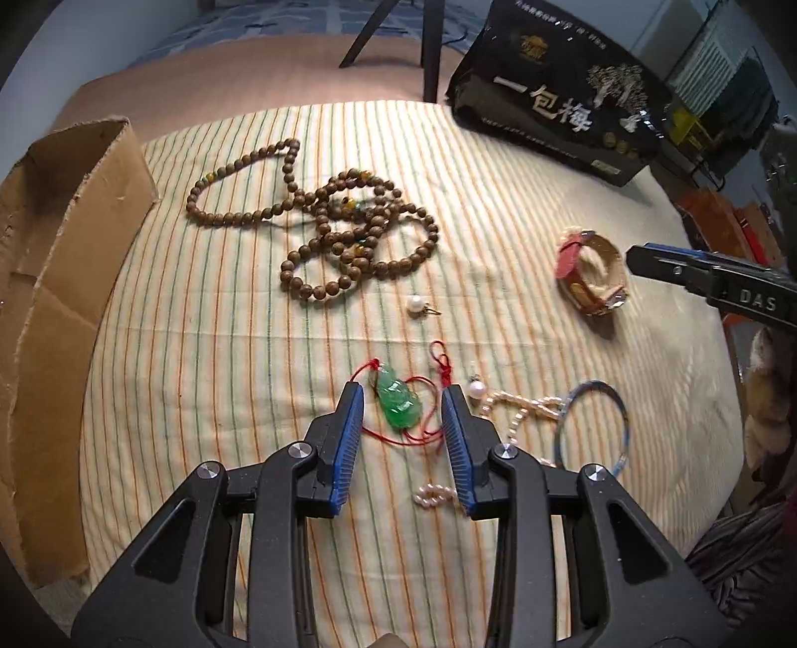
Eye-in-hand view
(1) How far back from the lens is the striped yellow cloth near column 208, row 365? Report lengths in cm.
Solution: 12.0
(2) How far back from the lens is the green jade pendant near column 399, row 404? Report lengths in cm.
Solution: 13.1
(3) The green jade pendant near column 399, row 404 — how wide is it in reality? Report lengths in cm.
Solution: 1.5
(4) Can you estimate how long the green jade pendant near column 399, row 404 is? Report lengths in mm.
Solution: 31
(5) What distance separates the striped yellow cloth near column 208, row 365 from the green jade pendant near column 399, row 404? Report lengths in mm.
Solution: 90
